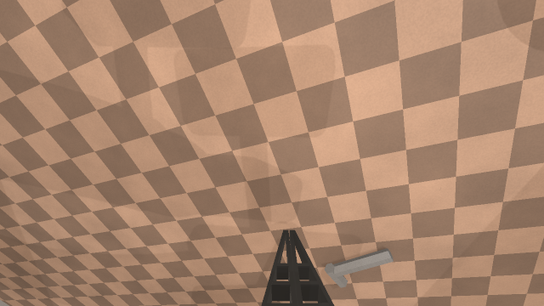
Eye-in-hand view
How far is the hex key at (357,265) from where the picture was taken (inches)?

6.4 inches

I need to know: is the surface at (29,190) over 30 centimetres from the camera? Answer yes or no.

no

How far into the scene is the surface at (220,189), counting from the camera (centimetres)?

15.4 centimetres

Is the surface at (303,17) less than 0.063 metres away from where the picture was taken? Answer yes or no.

no

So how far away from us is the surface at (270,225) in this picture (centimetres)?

16.5 centimetres

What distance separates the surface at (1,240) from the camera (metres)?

0.232 metres

